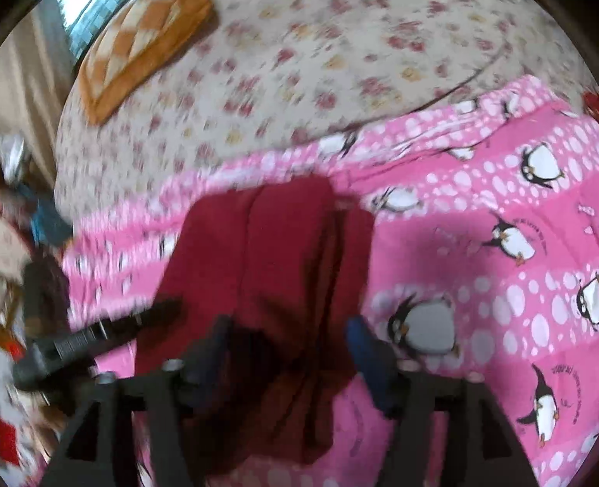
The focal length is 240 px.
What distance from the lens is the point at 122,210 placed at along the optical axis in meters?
0.406

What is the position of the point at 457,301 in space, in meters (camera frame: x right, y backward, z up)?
(0.110, -0.134, -0.038)

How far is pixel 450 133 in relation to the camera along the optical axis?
0.210m

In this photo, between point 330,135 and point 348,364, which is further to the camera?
point 330,135

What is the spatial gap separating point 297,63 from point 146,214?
14.53 inches

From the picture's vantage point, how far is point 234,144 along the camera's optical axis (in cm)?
30.7

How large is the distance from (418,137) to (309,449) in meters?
0.308

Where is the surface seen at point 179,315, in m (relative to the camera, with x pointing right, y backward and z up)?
(-0.104, -0.182, -0.062)

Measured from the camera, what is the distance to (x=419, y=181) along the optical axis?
0.753ft

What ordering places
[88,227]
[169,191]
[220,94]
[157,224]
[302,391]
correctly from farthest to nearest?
[88,227], [157,224], [169,191], [220,94], [302,391]

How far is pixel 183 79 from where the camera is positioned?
0.297 m

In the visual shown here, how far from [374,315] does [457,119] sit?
239 millimetres

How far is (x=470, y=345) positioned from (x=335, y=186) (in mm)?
225

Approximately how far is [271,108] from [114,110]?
0.364 metres

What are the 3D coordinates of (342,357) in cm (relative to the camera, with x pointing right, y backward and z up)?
(2.9, -14.4, -7.6)

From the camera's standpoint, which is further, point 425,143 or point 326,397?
point 425,143

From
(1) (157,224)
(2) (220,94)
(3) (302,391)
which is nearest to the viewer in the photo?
(3) (302,391)

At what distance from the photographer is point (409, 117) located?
0.229 meters

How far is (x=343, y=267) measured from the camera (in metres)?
0.181

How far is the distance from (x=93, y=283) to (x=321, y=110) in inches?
25.44

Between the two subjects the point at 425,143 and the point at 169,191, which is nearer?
the point at 425,143

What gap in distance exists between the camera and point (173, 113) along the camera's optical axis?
1.073 ft

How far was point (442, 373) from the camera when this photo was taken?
10.9cm
